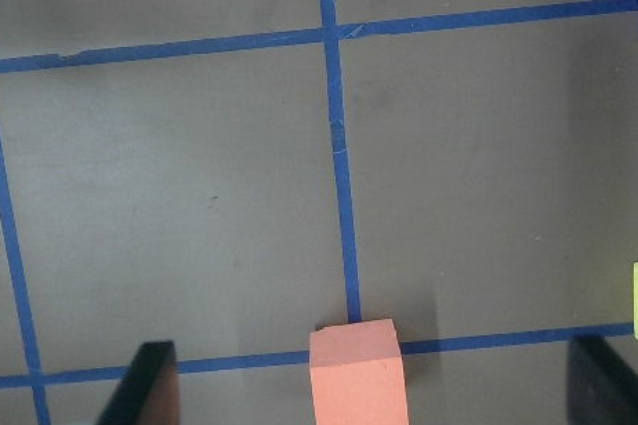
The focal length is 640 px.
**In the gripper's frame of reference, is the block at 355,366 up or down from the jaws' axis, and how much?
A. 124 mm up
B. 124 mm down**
B. 124 mm down

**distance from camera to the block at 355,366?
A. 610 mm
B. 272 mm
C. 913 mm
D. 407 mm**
D. 407 mm

